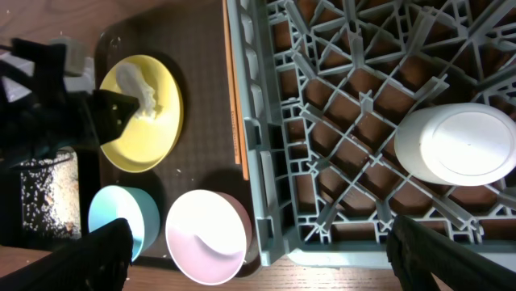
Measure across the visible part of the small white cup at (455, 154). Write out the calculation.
Real size ≈ 5.8 cm
Edge pixels: (455, 103), (455, 185)
Apparent size = 185 - 103 = 82 px
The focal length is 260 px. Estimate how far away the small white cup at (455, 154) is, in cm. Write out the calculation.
Distance = focal length * real size / apparent size = 260 * 5.8 / 82 = 18.4 cm
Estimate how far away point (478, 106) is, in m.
0.173
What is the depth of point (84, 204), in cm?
46.1
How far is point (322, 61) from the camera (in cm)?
30.7
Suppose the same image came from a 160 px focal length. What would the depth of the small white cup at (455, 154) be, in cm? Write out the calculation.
Distance = focal length * real size / apparent size = 160 * 5.8 / 82 = 11.3 cm
